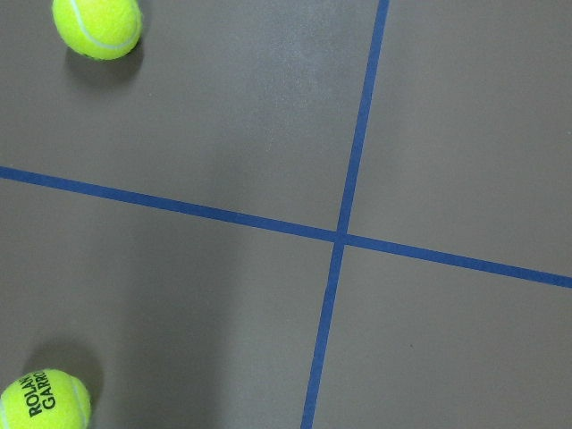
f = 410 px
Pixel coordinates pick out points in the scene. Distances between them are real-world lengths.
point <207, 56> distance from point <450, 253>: 28.9 cm.
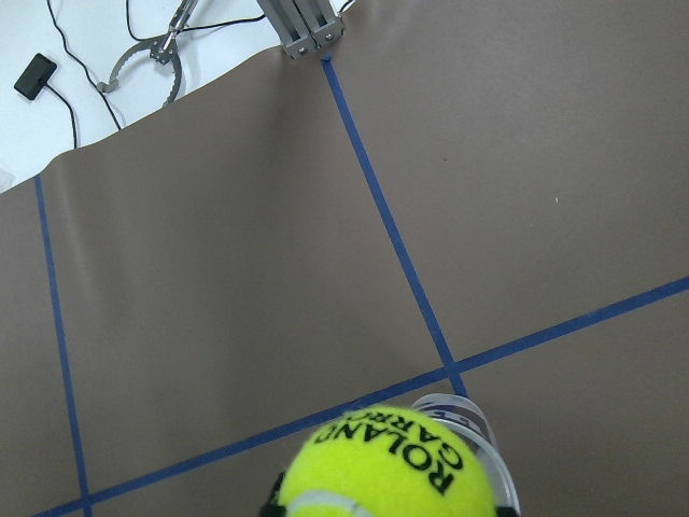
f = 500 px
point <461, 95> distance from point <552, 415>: 30.9 cm.
